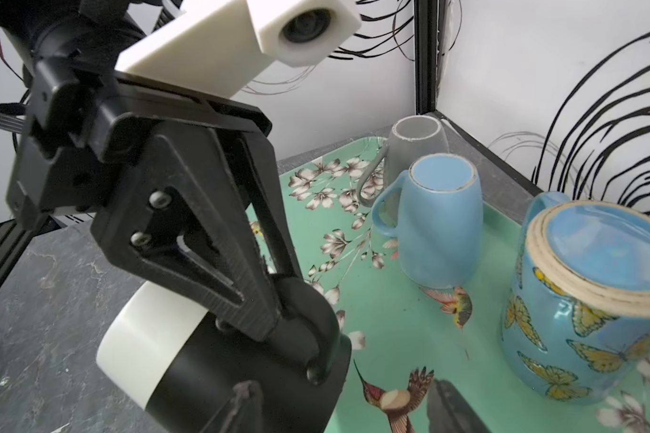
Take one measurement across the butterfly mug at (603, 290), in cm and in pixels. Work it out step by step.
True size ≈ 13.1 cm
Edge pixels: (578, 403), (622, 206)
Size in pixels = sqrt((622 - 578)^2 + (403 - 206)^2) = 202 px
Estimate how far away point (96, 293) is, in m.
0.398
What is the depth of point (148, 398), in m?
0.140
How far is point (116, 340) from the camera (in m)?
0.143
